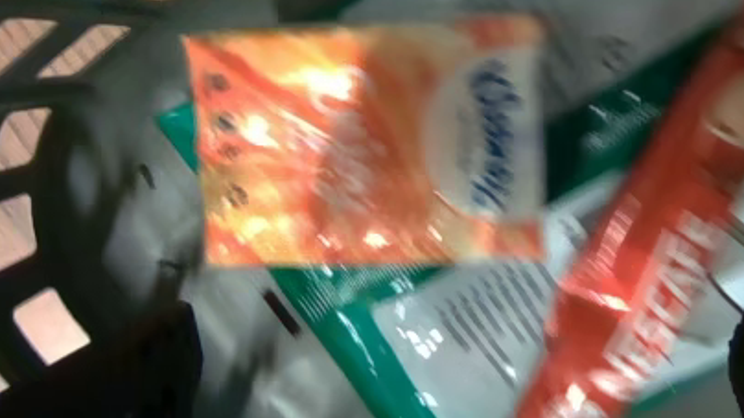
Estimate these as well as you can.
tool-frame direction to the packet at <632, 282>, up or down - Down
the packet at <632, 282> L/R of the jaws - Right
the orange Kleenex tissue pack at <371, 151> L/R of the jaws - Left
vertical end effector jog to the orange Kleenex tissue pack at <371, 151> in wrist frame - 1.2 centimeters up
